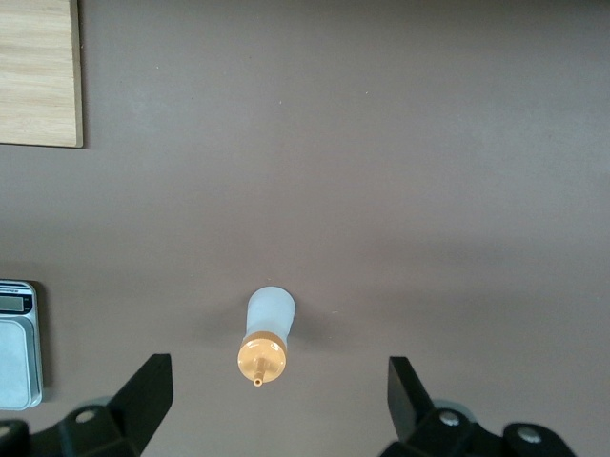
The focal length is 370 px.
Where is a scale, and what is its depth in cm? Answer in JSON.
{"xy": [20, 335], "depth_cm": 53.8}
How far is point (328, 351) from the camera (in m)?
0.568
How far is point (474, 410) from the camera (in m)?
0.579
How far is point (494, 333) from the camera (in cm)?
55.6
